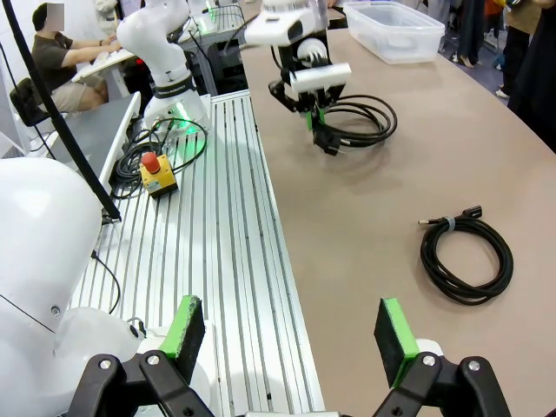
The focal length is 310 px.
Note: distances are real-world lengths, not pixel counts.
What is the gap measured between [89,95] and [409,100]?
7.661 feet

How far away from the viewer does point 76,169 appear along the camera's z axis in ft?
2.590

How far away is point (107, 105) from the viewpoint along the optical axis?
105.3 centimetres

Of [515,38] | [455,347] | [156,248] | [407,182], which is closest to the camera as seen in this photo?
[455,347]

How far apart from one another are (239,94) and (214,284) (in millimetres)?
730

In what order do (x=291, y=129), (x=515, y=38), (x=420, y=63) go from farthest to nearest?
(x=515, y=38) → (x=420, y=63) → (x=291, y=129)

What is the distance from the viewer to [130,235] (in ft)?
2.215

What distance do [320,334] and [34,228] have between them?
11.82 inches

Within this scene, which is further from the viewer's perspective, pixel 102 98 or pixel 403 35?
pixel 102 98

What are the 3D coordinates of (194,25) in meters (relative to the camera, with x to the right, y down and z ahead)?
(-0.522, -1.173, 1.643)

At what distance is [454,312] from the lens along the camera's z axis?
0.322 m

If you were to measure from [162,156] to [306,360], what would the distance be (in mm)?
576

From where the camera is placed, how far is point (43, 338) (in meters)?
0.173

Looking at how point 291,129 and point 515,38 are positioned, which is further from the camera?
point 515,38

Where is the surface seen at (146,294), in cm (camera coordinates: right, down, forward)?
(-26.0, 15.6, 56.8)

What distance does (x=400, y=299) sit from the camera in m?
0.348

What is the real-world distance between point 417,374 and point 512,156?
583 millimetres

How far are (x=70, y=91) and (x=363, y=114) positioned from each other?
7.436ft

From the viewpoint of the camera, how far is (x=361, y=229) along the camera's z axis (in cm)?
42.2

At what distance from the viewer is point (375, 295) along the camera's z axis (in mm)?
356

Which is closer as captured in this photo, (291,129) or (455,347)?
(455,347)

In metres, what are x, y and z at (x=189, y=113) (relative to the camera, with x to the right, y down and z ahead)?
(-0.270, -0.311, 0.896)

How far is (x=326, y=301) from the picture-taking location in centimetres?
36.3
